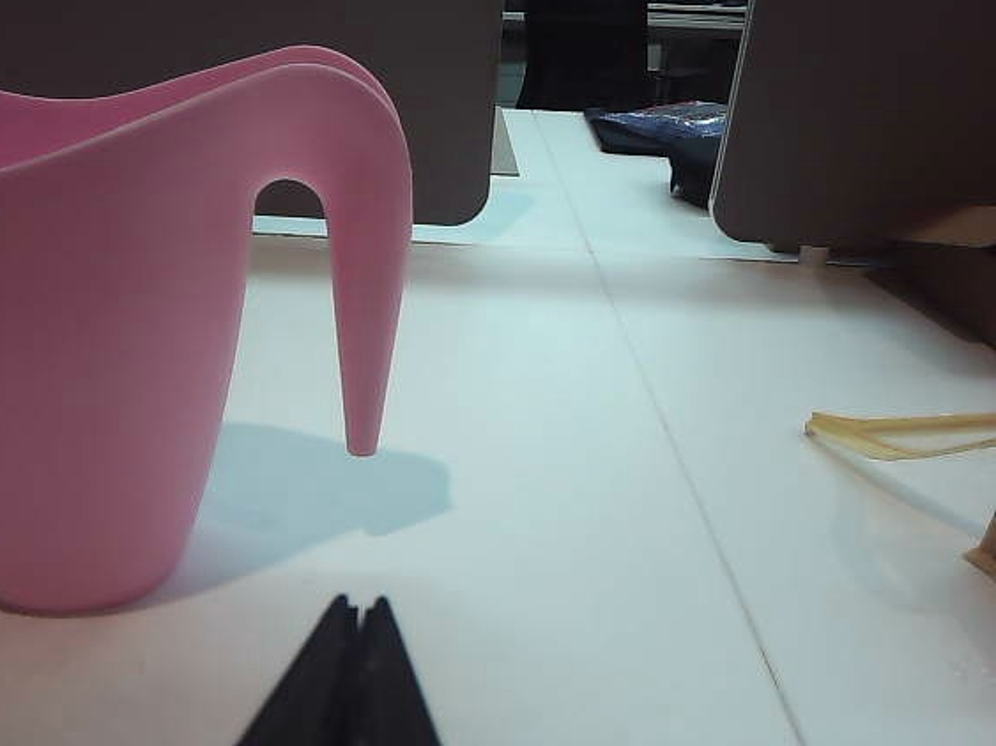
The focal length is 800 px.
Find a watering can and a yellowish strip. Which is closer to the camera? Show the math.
Watering can: at (78, 375), depth ≈ 24.9 cm
Yellowish strip: at (908, 430), depth ≈ 48.1 cm
Depths: 24.9 < 48.1
Closer to the camera: watering can
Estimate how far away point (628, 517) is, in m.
0.397
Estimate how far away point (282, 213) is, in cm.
73.2
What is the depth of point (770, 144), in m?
0.684
